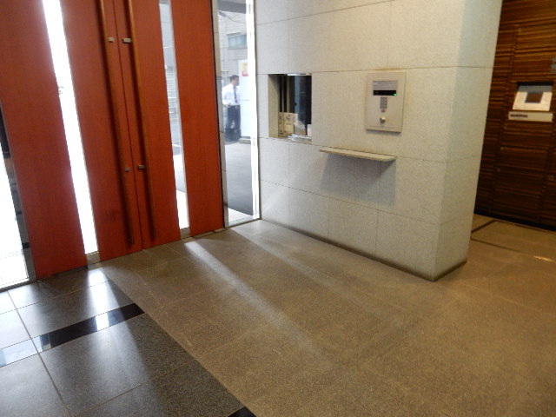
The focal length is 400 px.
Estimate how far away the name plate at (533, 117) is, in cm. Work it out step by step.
Endpoints: (507, 116), (553, 117)
True span ≈ 41.7 cm
Apparent span = √((553 − 507)² + (117 − 116)²) = 46 px
Distance from the camera = focal length × true span / apparent span = 400 × 41.7 / 46 = 362.6 cm
